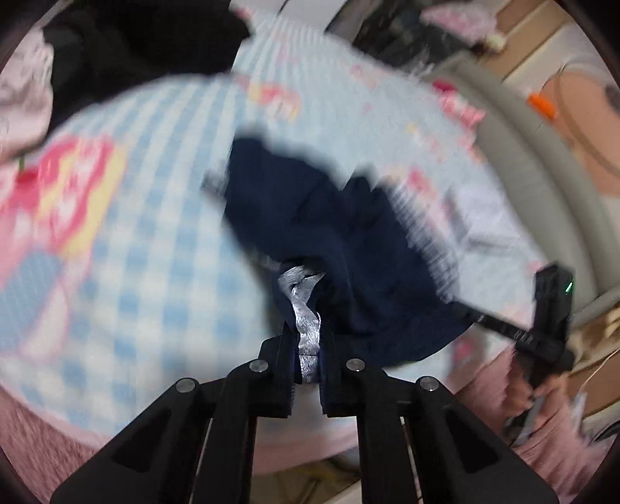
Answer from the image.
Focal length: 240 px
Can the camera see the bed right now?
Yes
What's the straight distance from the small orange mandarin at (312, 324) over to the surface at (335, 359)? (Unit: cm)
I can't see the small orange mandarin here.
Of the surface at (362, 147) and the surface at (409, 173), which one is farther from the camera?
The surface at (409, 173) lies farther out.
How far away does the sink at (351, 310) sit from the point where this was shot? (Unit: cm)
This image doesn't seem to have a sink in it.
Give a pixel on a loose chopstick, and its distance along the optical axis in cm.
No loose chopstick in view, so I can't say.
